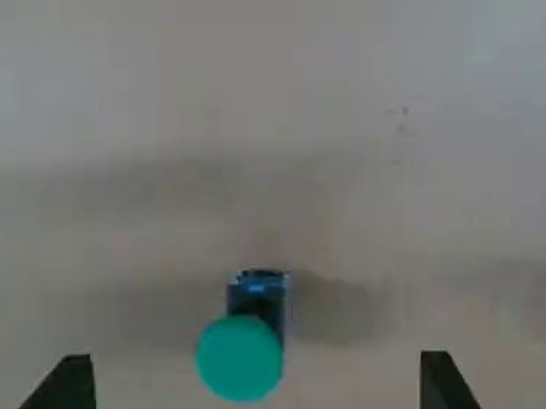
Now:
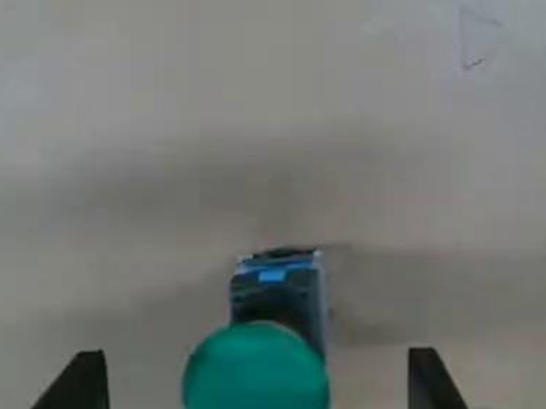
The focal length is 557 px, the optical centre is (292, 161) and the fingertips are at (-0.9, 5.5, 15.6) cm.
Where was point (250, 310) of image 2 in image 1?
[240, 307]
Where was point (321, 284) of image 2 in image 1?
[286, 297]
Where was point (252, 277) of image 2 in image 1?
[243, 287]
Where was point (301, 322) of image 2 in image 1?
[273, 320]
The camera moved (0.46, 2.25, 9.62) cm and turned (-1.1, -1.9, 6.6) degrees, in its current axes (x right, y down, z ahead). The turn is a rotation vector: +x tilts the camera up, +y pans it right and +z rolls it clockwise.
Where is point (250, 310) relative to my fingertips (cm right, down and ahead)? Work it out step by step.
In image 1: (240, 307)
Lens distortion: small
Without the rotation = (240, 307) rotated by (1.1, 1.9, -6.6) degrees = (275, 299)
Shift in x = 275 - 250 = 25 px
Pixels from centre = 275 - 292 = -17 px
Depth = (focal length · move right - pixels from centre · move ahead) / shift = (557 · 0.46 - (-17) · 9.62) / 25 = (256.22 - (-163.54)) / 25 = 419.76 / 25 = 16.8 cm
Right of the camera = (x - centre x) · depth / focal length = (250 - 292) · 16.8 / 557 = -1.3 cm
Down from the camera = (y - centre y) · depth / focal length = (310 - 161) · 16.8 / 557 = 4.5 cm
From the fingertips = (right, down, depth) - fingertips = (-1.3, 4.5, 16.8) - (-0.9, 5.5, 15.6) = (-0.4, -1.0, 1.2) cm
Would the fingertips close on that exact spot? maybe
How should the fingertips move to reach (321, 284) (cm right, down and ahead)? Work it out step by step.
In image 1: (286, 297)
Lens distortion: small
Without the rotation = (286, 297) rotated by (1.1, 1.9, -6.6) degrees = (319, 285)
Shift in x = 319 - 321 = -2 px, too small to triangulate
Depth by eye ≈ 20.1 cm
Right of the camera = (x - centre x) · depth / focal length = (321 - 292) · 20.1 / 557 = 1.0 cm
Down from the camera = (y - centre y) · depth / focal length = (284 - 161) · 20.1 / 557 = 4.4 cm
From the fingertips = (right, down, depth) - fingertips = (1.0, 4.4, 20.1) - (-0.9, 5.5, 15.6) = (1.9, -1.1, 4.5) cm
Would the fingertips close on that exact spot? no
